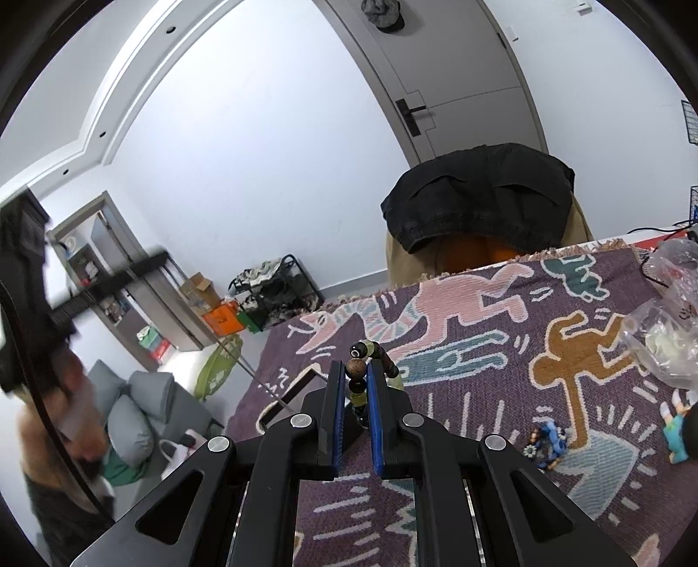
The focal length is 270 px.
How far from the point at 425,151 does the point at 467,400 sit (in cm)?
147.0

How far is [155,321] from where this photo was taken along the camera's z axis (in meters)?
2.640

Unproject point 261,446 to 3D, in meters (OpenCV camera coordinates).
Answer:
(-0.026, 0.041, 0.065)

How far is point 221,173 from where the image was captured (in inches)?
64.30

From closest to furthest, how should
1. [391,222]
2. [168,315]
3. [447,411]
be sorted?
[447,411] → [391,222] → [168,315]

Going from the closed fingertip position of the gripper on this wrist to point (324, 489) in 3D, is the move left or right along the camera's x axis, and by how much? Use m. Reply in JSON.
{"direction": "left", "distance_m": 0.038}

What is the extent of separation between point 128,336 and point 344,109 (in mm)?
3637

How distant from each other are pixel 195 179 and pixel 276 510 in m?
2.260

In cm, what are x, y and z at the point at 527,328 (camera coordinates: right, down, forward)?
(24.5, 4.0, 32.0)

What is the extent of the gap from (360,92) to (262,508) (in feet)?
5.499

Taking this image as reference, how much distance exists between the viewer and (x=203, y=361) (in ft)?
7.992

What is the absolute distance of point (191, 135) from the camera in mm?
1441

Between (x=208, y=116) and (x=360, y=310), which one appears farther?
(x=208, y=116)

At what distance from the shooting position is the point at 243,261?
213.2 centimetres

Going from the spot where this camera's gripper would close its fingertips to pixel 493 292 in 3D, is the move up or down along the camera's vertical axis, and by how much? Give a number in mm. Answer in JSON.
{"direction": "up", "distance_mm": 49}

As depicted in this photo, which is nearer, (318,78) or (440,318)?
(440,318)

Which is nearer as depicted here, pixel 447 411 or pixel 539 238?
pixel 447 411

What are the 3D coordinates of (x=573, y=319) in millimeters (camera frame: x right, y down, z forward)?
(309, 26, 283)

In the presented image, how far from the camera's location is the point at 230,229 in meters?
1.937

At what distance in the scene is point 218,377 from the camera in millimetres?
2080

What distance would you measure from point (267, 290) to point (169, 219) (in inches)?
47.41

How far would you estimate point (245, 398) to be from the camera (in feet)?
1.572

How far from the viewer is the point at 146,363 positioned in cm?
267.0

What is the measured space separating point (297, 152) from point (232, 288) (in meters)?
1.179

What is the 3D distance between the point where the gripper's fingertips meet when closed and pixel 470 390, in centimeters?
23.8

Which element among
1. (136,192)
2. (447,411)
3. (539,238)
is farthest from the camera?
(136,192)

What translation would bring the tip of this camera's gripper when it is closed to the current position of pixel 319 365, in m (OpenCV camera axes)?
(-0.061, 0.081, 0.344)
